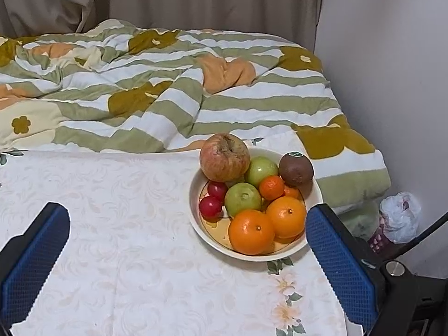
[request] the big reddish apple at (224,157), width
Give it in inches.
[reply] 2.8in
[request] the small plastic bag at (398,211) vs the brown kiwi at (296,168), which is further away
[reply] the small plastic bag
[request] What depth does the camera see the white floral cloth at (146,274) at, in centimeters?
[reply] 33.4cm
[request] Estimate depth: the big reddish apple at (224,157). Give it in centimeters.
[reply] 37.6cm
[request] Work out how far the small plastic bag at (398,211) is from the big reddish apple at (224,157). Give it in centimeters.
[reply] 66.8cm
